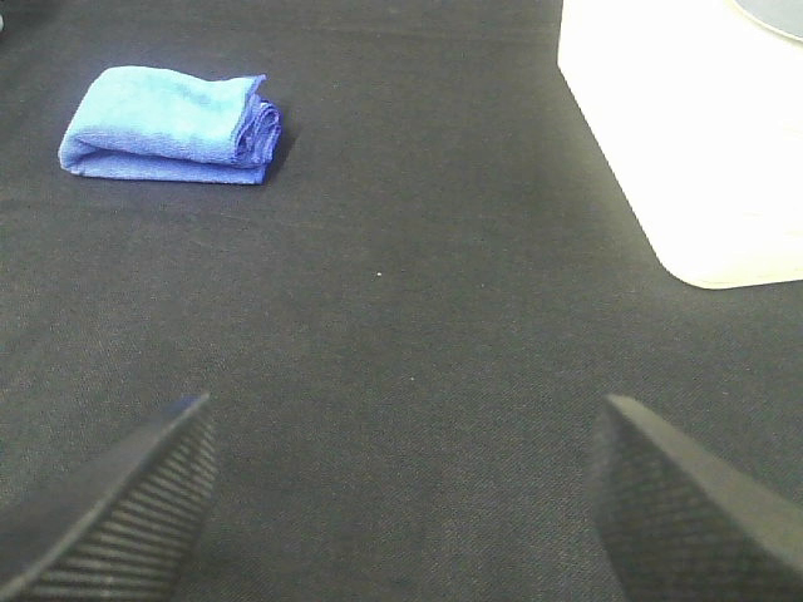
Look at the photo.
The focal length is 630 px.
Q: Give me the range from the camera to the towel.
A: 50 cm.
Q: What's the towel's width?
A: 9 cm.
